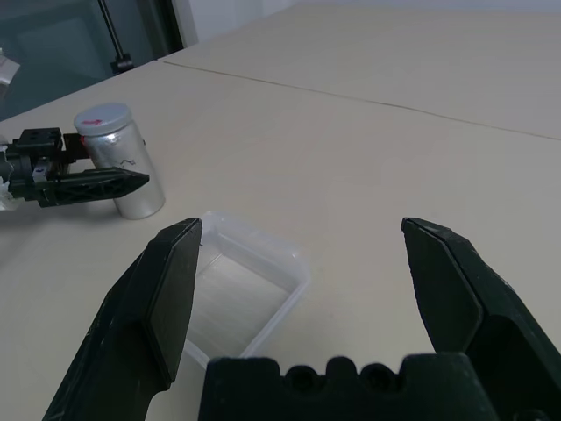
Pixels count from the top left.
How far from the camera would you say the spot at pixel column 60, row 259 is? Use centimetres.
35.1 cm
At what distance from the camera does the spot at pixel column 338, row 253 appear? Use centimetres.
31.6 cm
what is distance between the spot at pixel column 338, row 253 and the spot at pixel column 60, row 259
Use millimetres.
280 mm
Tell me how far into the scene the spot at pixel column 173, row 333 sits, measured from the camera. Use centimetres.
9.3 cm
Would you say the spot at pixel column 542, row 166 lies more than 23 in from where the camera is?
Nope
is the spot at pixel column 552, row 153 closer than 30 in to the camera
Yep
